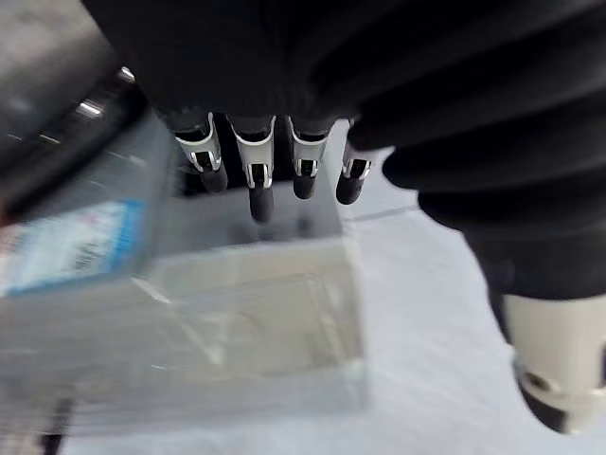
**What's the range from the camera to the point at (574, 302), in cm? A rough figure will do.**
12

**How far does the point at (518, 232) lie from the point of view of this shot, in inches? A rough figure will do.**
3

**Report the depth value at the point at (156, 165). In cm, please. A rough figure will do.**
19

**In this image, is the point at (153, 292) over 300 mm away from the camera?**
no

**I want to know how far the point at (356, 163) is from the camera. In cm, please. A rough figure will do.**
15

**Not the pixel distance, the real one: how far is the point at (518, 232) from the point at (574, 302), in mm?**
68

